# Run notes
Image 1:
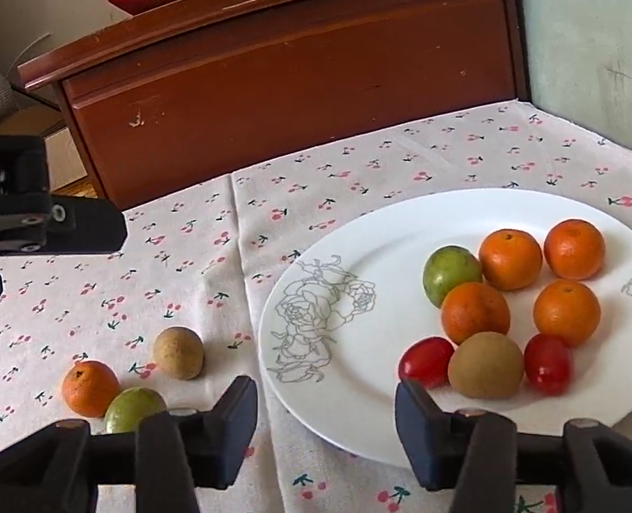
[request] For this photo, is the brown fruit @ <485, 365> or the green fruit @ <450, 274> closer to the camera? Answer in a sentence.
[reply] That's the brown fruit.
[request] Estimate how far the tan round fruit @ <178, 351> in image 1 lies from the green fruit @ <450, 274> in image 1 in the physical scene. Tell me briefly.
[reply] Somewhere around 13.8 centimeters.
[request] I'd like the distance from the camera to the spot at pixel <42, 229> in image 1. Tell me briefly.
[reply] 12.2 centimeters.
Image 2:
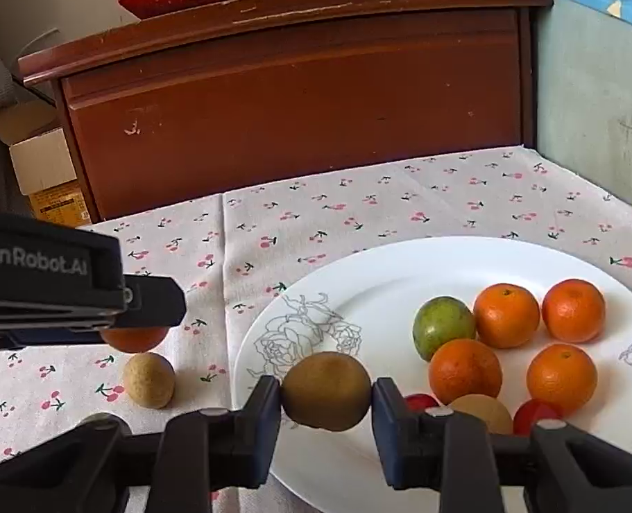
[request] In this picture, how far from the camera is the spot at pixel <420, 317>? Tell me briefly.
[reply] About 23.2 centimeters from the camera.
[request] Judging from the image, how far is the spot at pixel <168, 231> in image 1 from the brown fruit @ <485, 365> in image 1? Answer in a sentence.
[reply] It comes to 29.5 centimeters.
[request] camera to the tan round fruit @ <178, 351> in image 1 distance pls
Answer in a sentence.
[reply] Its depth is about 25.0 centimeters.
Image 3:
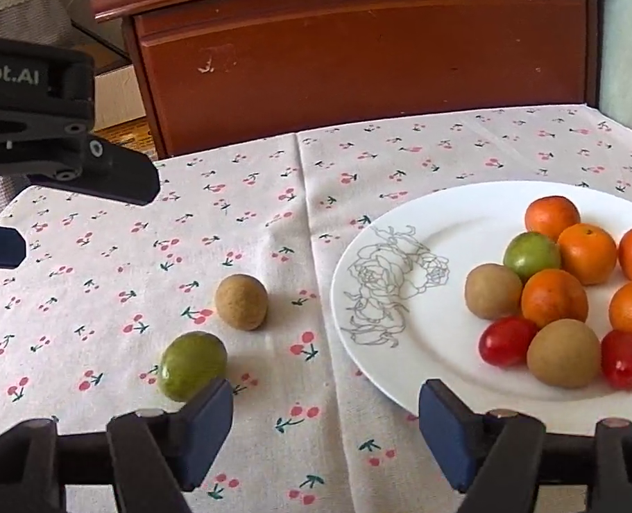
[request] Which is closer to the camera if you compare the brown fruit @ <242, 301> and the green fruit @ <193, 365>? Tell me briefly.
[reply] The green fruit, it seems.
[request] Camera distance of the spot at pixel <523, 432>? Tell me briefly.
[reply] Approximately 8.2 centimeters.
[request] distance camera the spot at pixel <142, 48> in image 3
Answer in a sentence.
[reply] The camera is 44.9 centimeters from the spot at pixel <142, 48> in image 3.
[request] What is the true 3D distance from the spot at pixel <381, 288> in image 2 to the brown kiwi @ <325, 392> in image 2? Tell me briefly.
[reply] Just about 16.5 centimeters.
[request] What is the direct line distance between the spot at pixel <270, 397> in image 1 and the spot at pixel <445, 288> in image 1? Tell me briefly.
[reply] About 9.6 centimeters.
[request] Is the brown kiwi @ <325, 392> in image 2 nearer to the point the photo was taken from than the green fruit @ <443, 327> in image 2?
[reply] yes
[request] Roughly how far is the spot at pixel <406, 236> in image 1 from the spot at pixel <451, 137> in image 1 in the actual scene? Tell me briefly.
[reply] Best guess: 16.1 centimeters.
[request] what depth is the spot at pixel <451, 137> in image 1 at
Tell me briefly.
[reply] Estimated at 42.6 centimeters.
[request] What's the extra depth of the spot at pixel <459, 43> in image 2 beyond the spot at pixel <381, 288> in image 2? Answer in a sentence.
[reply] The spot at pixel <459, 43> in image 2 sits 14.1 centimeters further back.
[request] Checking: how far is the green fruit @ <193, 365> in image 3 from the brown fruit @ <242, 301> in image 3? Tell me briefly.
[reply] Straight line: 4.4 centimeters.
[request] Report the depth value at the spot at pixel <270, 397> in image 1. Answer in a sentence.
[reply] The depth is 23.4 centimeters.
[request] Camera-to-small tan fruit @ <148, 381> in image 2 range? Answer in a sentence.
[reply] The small tan fruit @ <148, 381> in image 2 sits about 23.0 centimeters away.
